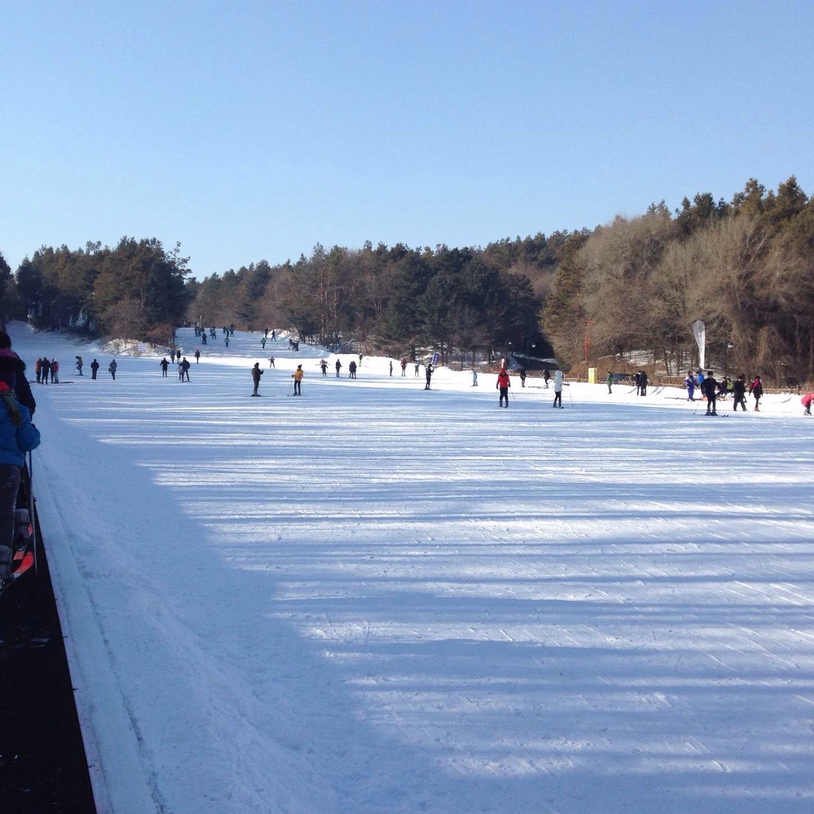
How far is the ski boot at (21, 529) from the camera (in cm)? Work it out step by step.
Edges: (23, 506), (21, 551)
Actual span ≈ 35.0 cm
Span in pixels = sqrt((23 - 21)^2 + (551 - 506)^2) = 45 px
Focal length ≈ 780 px
Distance = focal length * actual span / span in pixels = 780 * 35.0 / 45 = 606.7 cm
